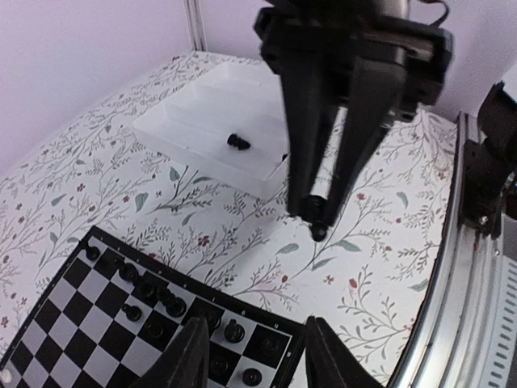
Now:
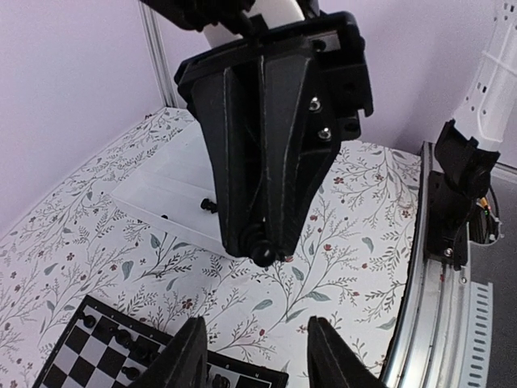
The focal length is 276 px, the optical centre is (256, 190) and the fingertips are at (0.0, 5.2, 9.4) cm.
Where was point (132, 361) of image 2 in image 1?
[135, 299]
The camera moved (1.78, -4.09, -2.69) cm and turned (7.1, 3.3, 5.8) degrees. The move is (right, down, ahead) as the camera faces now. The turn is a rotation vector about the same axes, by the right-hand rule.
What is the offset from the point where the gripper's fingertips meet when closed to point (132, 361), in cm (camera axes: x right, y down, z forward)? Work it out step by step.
Same point in image 1: (135, 299)
Lens distortion: too large to triangulate
Depth by eye ~ 24.4 cm
Right of the camera ~ -13.8 cm
Down from the camera ~ 19.0 cm
From the fingertips = (right, down, depth) - fingertips = (-13.8, 19.0, 24.4) - (0.0, 5.2, 9.4) = (-13.8, 13.8, 15.0) cm
Would the fingertips close on that exact spot? no
